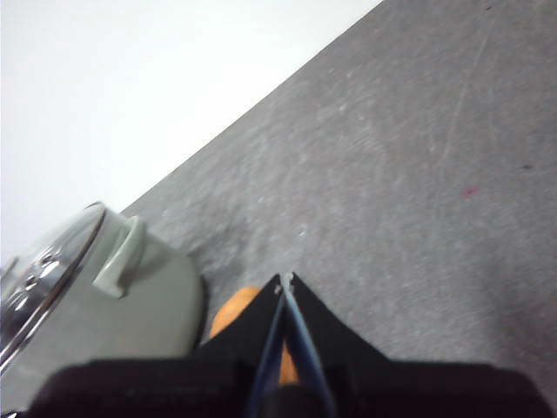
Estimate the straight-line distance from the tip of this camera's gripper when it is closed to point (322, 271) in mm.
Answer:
193

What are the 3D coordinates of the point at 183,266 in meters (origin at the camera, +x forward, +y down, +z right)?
(0.388, 0.058, -0.101)

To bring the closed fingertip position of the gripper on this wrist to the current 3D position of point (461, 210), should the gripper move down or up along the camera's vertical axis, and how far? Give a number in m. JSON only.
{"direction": "up", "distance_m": 0.024}

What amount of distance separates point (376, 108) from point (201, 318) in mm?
289

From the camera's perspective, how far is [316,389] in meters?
0.079

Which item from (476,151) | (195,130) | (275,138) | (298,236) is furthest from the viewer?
(195,130)

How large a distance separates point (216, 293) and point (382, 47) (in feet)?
1.273

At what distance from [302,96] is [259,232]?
28.9cm

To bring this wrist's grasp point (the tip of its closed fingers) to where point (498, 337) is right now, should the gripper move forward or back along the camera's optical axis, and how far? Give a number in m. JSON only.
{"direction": "forward", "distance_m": 0.065}

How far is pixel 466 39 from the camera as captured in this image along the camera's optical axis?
1.304 feet

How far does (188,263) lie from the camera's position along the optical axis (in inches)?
15.97

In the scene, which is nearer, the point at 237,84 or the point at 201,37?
the point at 201,37

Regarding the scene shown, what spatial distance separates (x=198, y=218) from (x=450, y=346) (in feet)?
1.475

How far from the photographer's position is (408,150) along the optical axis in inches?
13.62

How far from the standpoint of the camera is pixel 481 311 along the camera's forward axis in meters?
0.213

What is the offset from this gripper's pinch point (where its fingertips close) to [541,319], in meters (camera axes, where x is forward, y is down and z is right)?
(0.057, 0.028, 0.124)

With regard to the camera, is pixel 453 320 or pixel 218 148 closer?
pixel 453 320

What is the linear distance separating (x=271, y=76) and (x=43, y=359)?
625 millimetres

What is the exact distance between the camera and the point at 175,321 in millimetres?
341

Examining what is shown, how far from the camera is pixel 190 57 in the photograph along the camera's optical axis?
0.752 metres

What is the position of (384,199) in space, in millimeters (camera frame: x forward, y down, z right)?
(326, -7, 82)

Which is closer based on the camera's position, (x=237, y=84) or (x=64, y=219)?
(x=237, y=84)

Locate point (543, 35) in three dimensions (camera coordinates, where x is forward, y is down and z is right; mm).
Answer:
(321, -141, 211)

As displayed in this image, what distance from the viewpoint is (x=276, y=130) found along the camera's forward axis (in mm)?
616

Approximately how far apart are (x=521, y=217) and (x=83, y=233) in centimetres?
35.0

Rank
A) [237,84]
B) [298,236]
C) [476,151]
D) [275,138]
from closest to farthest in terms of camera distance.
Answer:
1. [476,151]
2. [298,236]
3. [275,138]
4. [237,84]

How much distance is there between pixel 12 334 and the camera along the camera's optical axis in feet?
0.904
